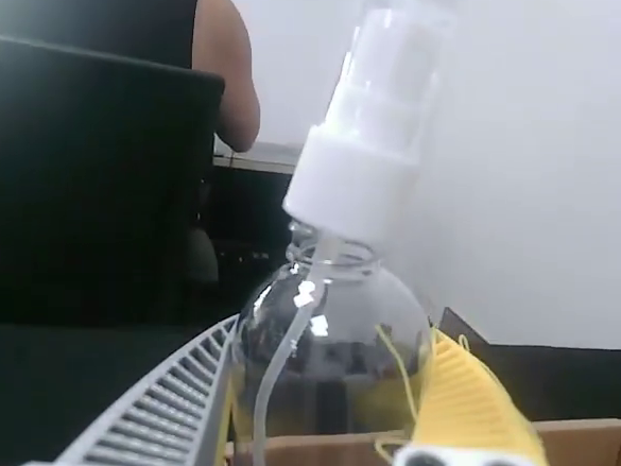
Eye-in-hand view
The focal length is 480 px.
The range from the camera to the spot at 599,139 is 0.811 metres.
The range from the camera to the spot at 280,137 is 1.577 metres.
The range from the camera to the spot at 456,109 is 1.250 metres.
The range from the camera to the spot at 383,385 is 0.100 metres.
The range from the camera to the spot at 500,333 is 1.073 metres.
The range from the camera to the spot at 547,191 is 0.926 metres.
